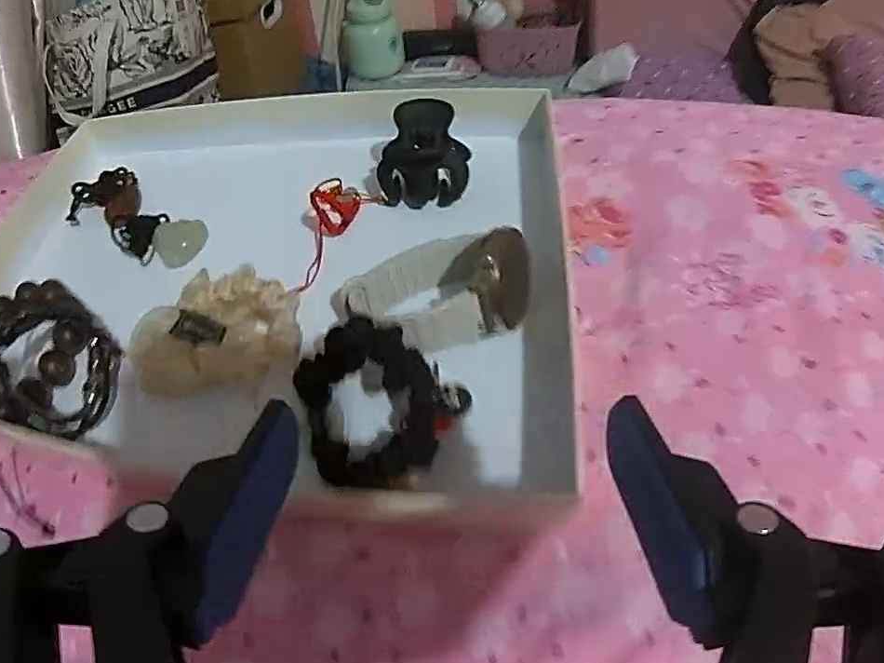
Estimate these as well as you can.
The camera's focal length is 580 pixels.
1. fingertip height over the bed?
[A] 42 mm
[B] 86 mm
B
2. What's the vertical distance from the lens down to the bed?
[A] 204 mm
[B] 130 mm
A
